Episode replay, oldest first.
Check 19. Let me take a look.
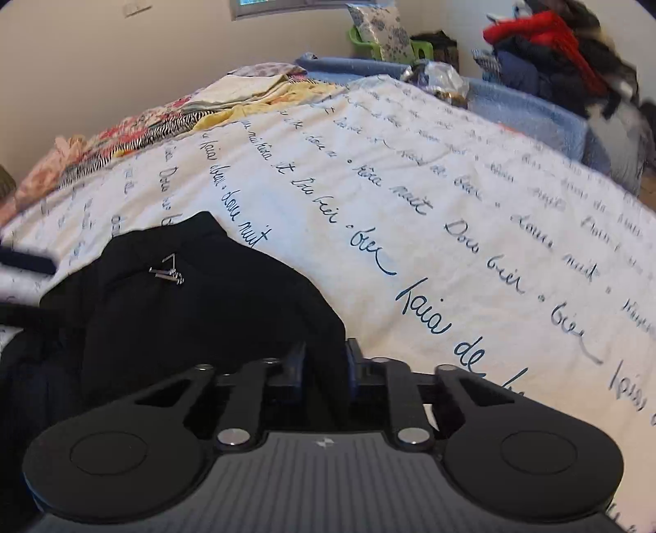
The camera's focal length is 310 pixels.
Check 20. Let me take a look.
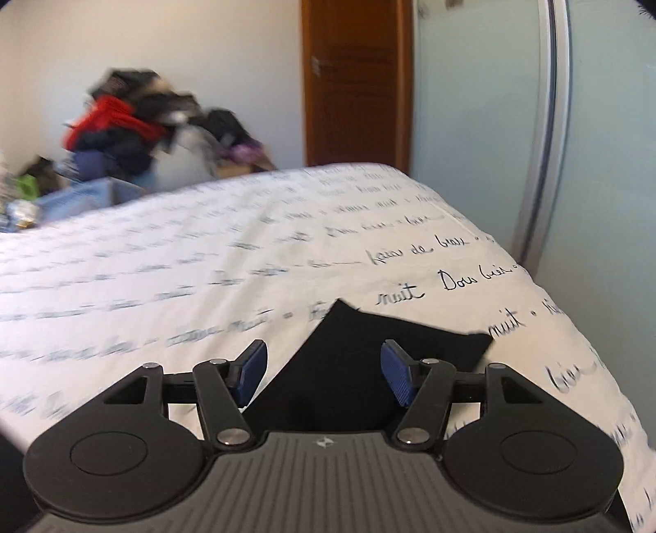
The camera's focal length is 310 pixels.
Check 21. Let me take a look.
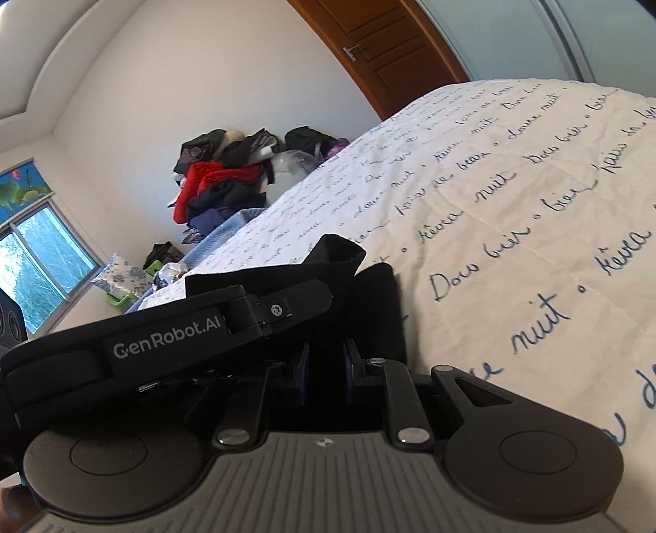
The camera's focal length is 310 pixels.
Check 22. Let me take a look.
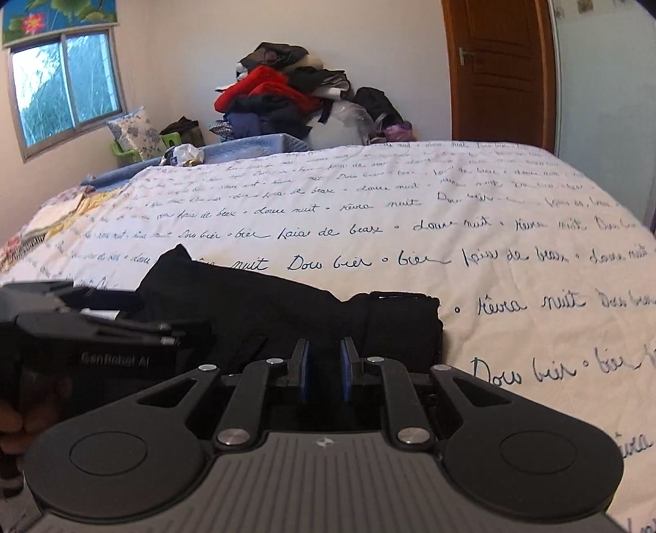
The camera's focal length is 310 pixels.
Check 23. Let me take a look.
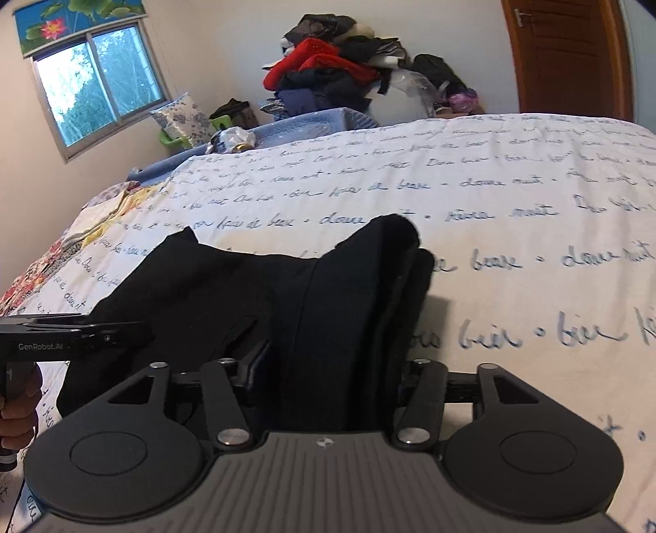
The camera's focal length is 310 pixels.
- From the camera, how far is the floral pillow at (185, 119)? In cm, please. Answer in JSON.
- {"result_cm": 199.9}
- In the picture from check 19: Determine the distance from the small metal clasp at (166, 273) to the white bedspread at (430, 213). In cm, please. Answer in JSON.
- {"result_cm": 19.9}
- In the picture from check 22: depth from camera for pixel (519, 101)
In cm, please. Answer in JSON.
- {"result_cm": 166.6}
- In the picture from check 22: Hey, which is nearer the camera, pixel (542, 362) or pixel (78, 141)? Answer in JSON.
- {"result": "pixel (542, 362)"}
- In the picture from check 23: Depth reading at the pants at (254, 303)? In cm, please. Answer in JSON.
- {"result_cm": 19.2}
